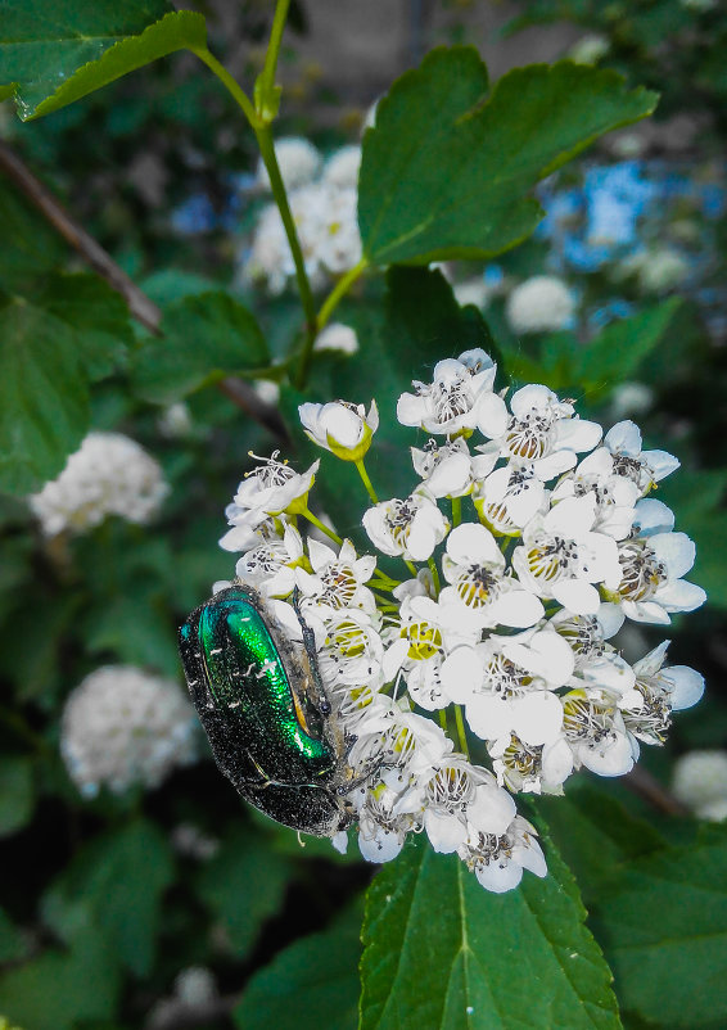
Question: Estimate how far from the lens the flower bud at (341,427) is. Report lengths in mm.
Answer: Roughly 81mm from the viewpoint.

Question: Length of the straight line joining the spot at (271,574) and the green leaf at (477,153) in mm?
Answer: Estimated: 39mm.

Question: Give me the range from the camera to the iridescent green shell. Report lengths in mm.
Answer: About 77mm from the camera.

